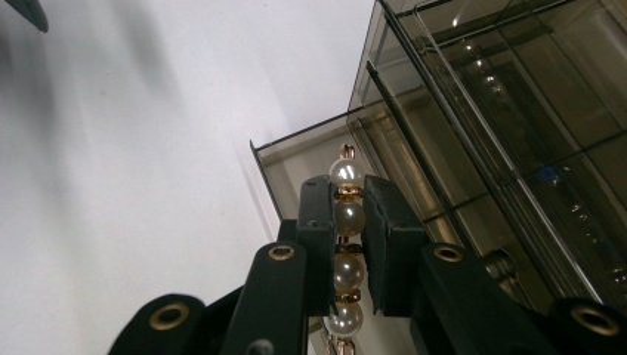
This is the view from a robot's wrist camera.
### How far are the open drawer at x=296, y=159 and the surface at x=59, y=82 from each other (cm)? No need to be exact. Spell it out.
eighteen centimetres

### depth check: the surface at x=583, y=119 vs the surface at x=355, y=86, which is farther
the surface at x=583, y=119

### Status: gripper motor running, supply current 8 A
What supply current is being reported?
The reported supply current is 8 A.

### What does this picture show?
A black robotic gripper holds a string of pearly beads over the open drawer of a clear plastic organiser.

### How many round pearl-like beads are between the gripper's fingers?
Four beads.

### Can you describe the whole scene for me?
A black two-fingered gripper is holding a piece of jewellery with pearly beads and gold-coloured parts. Beside it is a clear plastic container with compartments and a drawer pulled out, all on a plain white surface.

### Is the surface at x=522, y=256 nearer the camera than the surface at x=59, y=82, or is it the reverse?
the surface at x=522, y=256

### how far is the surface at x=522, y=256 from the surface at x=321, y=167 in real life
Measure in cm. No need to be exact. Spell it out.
thirteen centimetres

